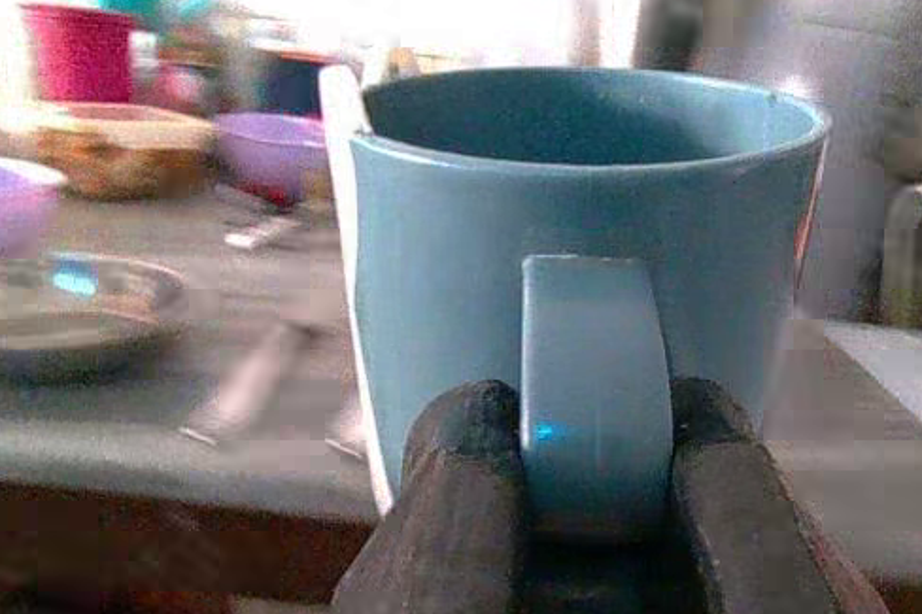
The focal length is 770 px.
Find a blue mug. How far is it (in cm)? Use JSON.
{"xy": [579, 286], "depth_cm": 8.6}
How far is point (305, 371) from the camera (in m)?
0.388
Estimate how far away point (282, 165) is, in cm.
73.6
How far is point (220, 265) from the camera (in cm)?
53.6
